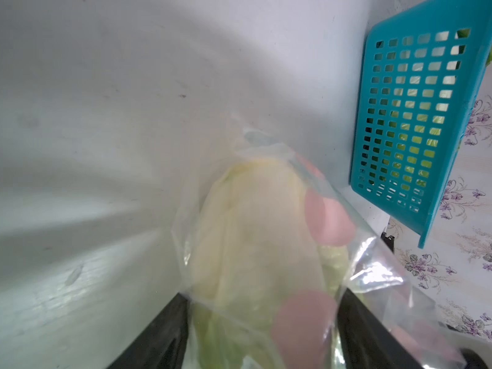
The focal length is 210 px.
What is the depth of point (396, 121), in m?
0.23
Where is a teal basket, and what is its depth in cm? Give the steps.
Location: (427, 49)
Edges: (360, 89), (466, 125)
Span in the image = √((466 - 360)² + (125 - 89)²) = 112 px
Actual span ≈ 10.7 cm
Depth = focal length × actual span / span in the image = 210 × 10.7 / 112 = 20.1 cm
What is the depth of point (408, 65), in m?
0.20
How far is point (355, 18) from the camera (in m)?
0.21
